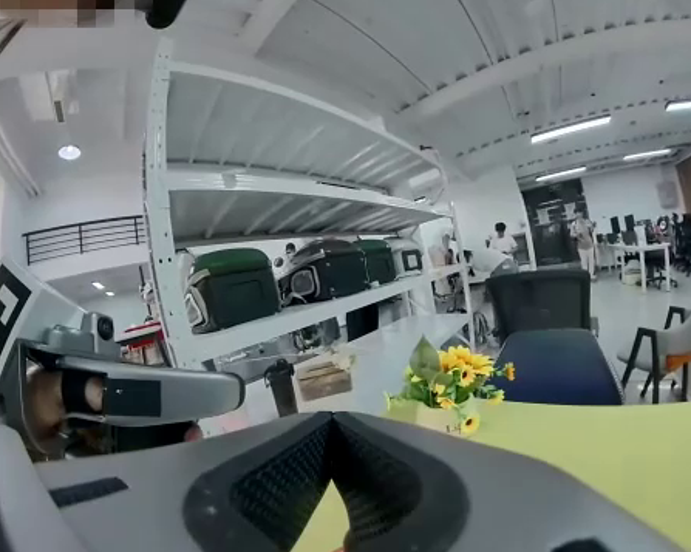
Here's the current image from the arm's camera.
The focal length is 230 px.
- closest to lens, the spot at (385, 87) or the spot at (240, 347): spot at (240, 347)
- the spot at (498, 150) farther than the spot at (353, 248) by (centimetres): 269
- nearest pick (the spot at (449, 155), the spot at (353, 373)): spot at (353, 373)
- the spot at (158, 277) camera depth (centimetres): 44
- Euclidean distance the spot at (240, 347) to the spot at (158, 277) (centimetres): 26
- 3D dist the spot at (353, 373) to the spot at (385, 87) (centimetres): 269
